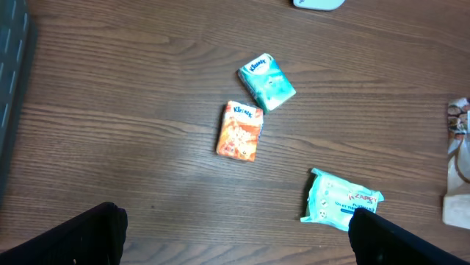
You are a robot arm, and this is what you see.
<question>If you spun the picture half a turn, which of the teal packet seen at [336, 196] or the orange packet seen at [242, 122] would sit higher in the frame?</question>
<answer>The teal packet.</answer>
<question>To get the teal packet seen at [336, 196] sliding away from the orange packet seen at [242, 122], which side of it do I hit, right or left, camera view?</question>
<answer>Left.</answer>
<question>If a spotlight sweeping sideways lit the teal packet seen at [336, 196] first and then the orange packet seen at [242, 122], which way was it moving, left or right?</question>
<answer>Left.</answer>
